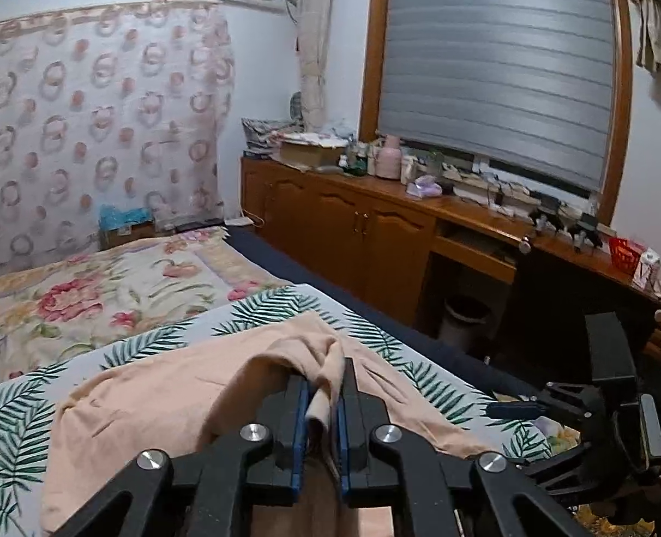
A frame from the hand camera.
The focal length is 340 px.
Input: I'd like to know the distance between the surface at <275, 486> and the surface at <532, 247>.
Output: 0.83m.
Input: What is the distance between the camera and the surface at <74, 202>?
Output: 1.50m.
Input: From the camera, how far is the surface at <278, 154>?
Output: 1.94m.
Input: How far from the camera would you say the surface at <532, 247> is?
Output: 0.72m.
Input: What is the distance between the camera and the surface at <275, 486>?
Output: 0.06m.
Input: Tell me the distance from the viewpoint to the surface at <326, 122>.
Output: 2.07m.
